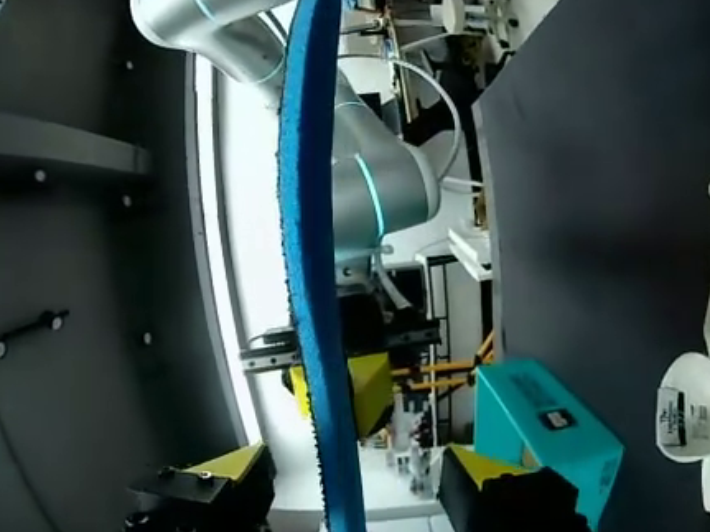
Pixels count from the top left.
How far back from the spot at (559, 363) is the spot at (473, 152) along the optical axis? Round it.
=> 2.5 metres.
How far do you reckon the spot at (158, 450) is from the spot at (155, 60)? Round it.
=> 4.0 metres.
how far apart the spot at (114, 320) and the spot at (165, 275)
Round it.
=> 0.7 metres.
How far off is the spot at (114, 320) from whoever took this picture? Round it.
=> 2.5 metres.
What distance separates the spot at (165, 275) from the camera? Round it.
=> 2.9 metres.
Checking: how far is the spot at (155, 60) from my camera right now? Round it.
=> 2.8 metres.
How far does the spot at (158, 450) lie from the point of view of this shot? Round it.
=> 2.6 metres.
What's the depth of the spot at (470, 256) in this frame? Round it.
=> 2.5 metres.
